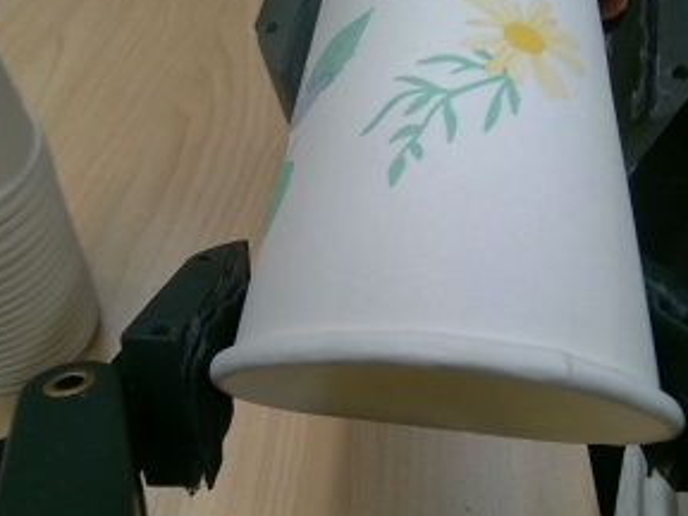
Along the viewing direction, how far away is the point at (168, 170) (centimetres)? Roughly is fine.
Around 31 centimetres.

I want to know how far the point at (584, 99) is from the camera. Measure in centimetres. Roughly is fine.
Around 7 centimetres.

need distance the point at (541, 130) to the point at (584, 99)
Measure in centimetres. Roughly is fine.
Around 1 centimetre.

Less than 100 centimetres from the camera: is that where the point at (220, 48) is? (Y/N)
Y.

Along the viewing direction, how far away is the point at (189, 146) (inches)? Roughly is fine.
Around 13 inches.

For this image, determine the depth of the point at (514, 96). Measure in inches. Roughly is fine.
Around 3 inches.

